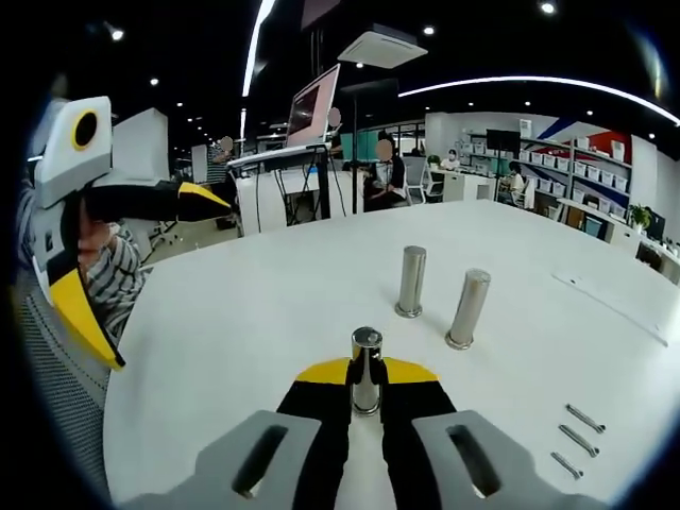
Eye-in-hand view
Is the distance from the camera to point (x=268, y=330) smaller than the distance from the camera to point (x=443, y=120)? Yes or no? yes
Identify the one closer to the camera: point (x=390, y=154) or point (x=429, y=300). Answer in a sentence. Point (x=429, y=300) is closer to the camera.
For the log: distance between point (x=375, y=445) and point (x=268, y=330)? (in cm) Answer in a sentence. They're about 13.3 centimetres apart.
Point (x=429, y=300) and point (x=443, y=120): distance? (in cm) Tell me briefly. approx 628.7 centimetres
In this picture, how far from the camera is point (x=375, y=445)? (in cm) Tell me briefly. About 9.5 centimetres.
